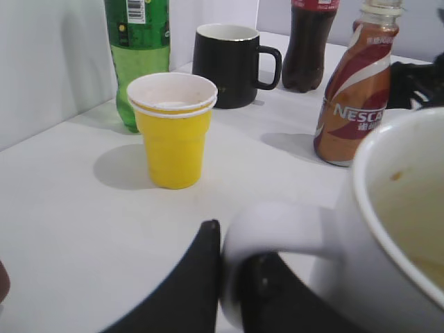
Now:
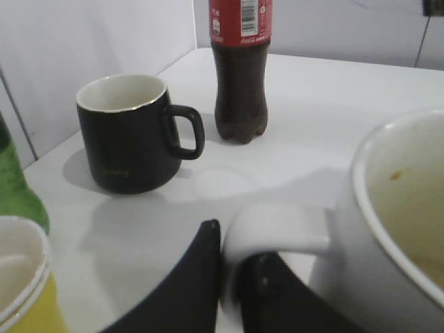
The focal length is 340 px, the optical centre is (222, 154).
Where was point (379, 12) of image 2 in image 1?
[416, 16]
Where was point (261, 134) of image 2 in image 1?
[315, 88]
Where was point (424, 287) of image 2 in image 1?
on the gripper
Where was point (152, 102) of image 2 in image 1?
[249, 39]
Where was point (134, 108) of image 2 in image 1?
[236, 40]
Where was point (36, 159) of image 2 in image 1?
hidden
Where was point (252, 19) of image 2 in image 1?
out of view
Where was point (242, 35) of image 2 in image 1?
[319, 2]
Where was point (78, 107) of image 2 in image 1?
[197, 34]
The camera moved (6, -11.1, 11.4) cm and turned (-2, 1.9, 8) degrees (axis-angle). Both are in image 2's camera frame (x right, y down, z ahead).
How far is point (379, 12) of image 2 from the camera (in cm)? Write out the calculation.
Same point in image 1: (416, 16)
Lens distortion: small
Without the rotation = (416, 16) rotated by (2, -1.9, -8) degrees = (383, -20)
Disparity in y = -20 − 12 = -32 px
Pixels from centre = -20 − 154 = -174 px
Depth = (focal length × move down − pixels from centre × move ahead) ÷ disparity = (340 × (-11.1) − (-174) × 11.4) ÷ (-32) = (-3774 − (-1983.6)) ÷ (-32) = -1790.4 ÷ (-32) = 56.0 cm
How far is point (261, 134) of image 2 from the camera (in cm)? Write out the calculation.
Same point in image 1: (315, 88)
Lens distortion: small
Without the rotation = (315, 88) rotated by (2, -1.9, -8) degrees = (293, 65)
Disparity in y = 65 − 134 = -69 px
Pixels from centre = 65 − 154 = -89 px
Depth = (focal length × move down − pixels from centre × move ahead) ÷ disparity = (340 × (-11.1) − (-89) × 11.4) ÷ (-69) = (-3774 − (-1014.6)) ÷ (-69) = -2759.4 ÷ (-69) = 40.0 cm
